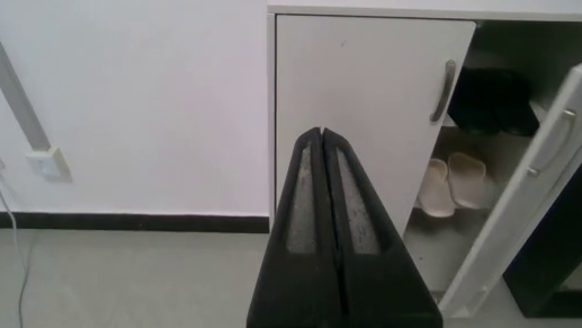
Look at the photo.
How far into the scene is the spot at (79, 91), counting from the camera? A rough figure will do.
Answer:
78 cm
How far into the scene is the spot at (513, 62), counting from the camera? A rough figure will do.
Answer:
73 cm
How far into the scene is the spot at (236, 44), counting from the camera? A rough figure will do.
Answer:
72 cm
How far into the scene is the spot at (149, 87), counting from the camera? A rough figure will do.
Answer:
78 cm
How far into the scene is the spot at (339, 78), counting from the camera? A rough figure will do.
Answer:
46 cm
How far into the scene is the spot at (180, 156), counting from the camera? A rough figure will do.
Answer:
90 cm
